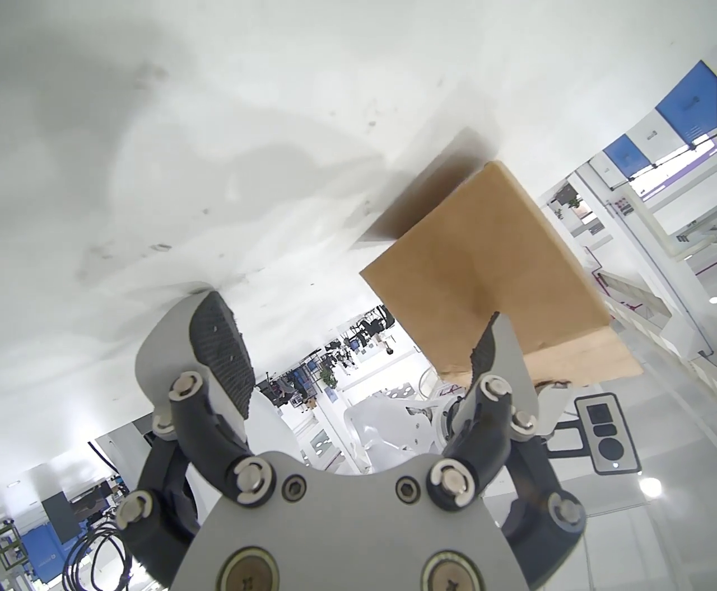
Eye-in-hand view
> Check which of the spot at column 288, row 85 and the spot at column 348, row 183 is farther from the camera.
The spot at column 348, row 183.
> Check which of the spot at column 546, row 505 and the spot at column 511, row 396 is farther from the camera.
The spot at column 511, row 396.
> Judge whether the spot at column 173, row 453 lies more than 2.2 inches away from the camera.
Yes.
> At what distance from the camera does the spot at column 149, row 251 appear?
2.5 inches.
